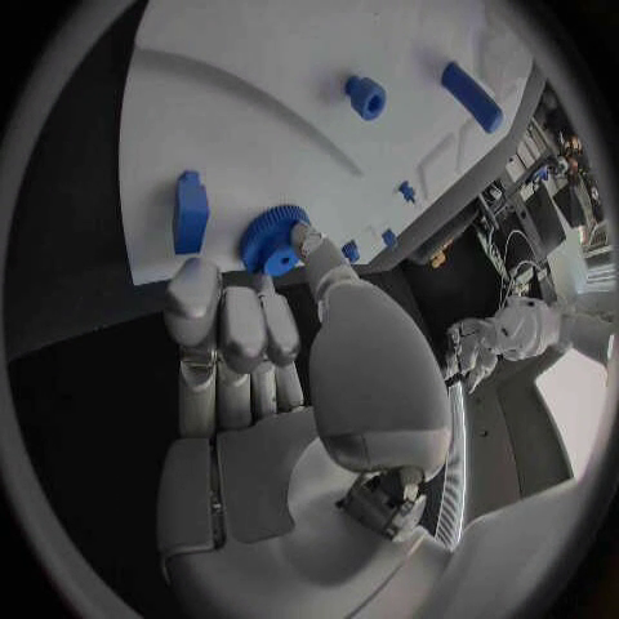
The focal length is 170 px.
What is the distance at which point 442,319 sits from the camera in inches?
93.04

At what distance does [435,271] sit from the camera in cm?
237.4

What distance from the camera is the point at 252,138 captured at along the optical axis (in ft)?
0.22

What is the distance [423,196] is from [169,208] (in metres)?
0.31

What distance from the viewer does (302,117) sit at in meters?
0.07

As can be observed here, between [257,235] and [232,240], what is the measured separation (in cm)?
2.3

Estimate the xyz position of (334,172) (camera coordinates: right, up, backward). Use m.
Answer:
(0.022, 0.080, -0.111)

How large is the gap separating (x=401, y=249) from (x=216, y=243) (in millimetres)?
539

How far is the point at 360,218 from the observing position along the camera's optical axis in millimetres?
188

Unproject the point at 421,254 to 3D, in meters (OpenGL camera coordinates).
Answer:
(0.944, 0.353, -1.196)

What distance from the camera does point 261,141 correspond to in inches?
2.76

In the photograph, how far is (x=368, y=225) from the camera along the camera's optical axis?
21.0 cm

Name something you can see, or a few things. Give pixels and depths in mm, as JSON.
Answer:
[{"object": "gear", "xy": [272, 240], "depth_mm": 123}]

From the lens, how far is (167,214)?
0.240 feet

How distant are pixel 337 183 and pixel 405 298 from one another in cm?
239.7

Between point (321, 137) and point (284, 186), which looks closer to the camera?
point (321, 137)

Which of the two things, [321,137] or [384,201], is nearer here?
[321,137]

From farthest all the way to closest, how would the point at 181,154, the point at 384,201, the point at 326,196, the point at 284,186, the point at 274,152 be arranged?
the point at 384,201 → the point at 326,196 → the point at 284,186 → the point at 274,152 → the point at 181,154
